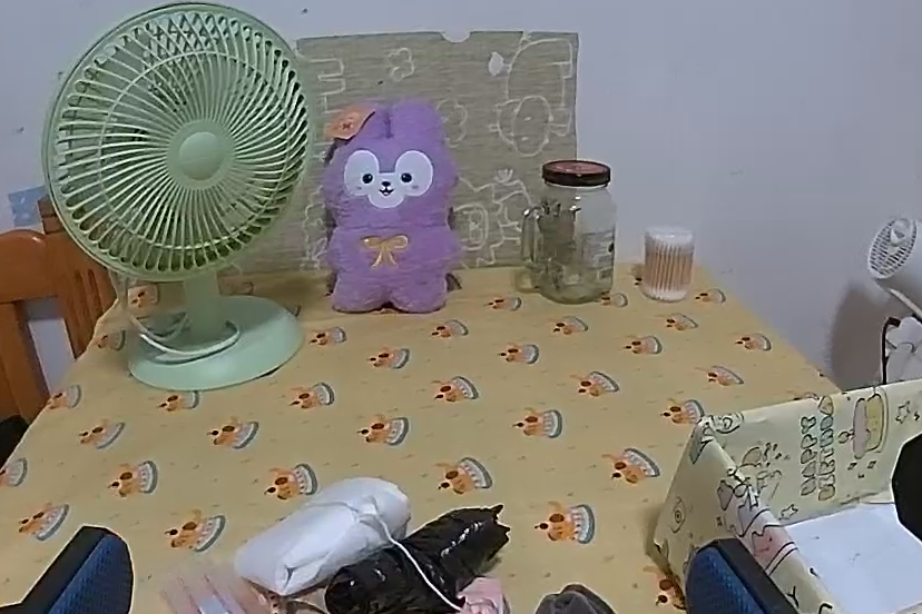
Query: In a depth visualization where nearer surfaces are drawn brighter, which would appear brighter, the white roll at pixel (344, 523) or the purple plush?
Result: The white roll.
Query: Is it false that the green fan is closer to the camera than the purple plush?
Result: No.
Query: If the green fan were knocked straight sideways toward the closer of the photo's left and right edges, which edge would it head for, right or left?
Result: Left.
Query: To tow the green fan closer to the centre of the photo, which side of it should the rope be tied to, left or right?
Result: Right.
